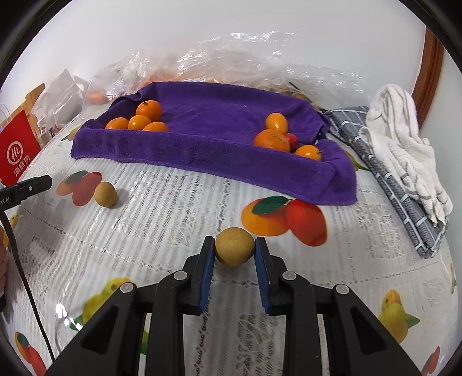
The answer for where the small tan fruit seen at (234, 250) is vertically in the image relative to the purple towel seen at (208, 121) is down.
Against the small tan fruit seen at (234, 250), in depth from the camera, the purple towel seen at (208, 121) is farther.
